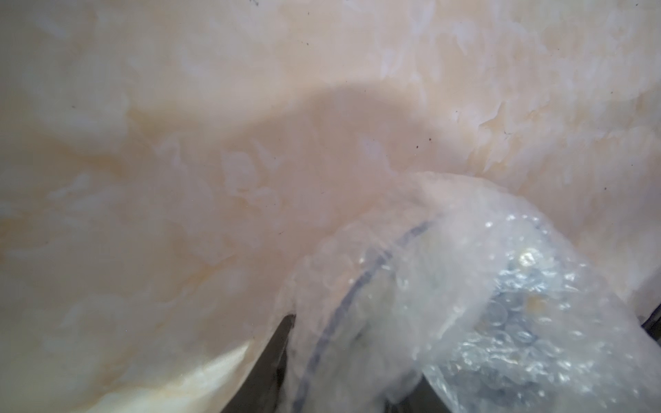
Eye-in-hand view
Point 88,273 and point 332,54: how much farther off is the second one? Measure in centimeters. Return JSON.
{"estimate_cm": 2.4}
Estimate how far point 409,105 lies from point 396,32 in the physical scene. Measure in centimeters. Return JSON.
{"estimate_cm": 3.3}
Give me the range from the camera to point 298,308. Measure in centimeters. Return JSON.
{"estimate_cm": 9.9}
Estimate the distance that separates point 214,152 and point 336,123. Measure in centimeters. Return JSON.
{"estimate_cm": 5.3}
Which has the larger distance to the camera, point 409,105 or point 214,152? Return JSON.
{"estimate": "point 409,105"}
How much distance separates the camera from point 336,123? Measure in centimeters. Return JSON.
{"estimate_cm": 10.7}
